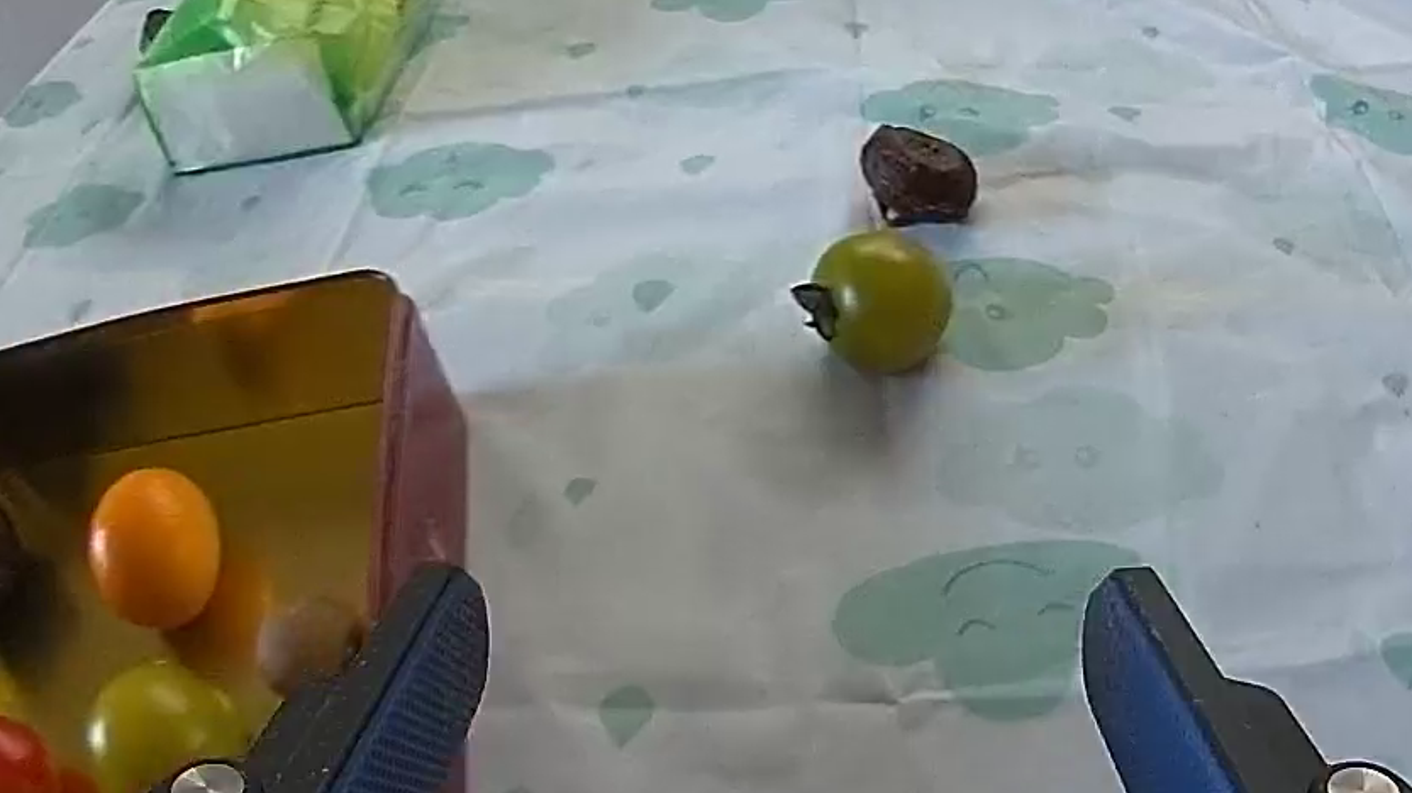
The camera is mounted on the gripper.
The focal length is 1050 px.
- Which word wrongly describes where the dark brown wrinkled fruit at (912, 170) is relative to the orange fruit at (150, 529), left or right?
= left
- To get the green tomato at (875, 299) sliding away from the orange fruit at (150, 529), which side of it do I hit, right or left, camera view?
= left
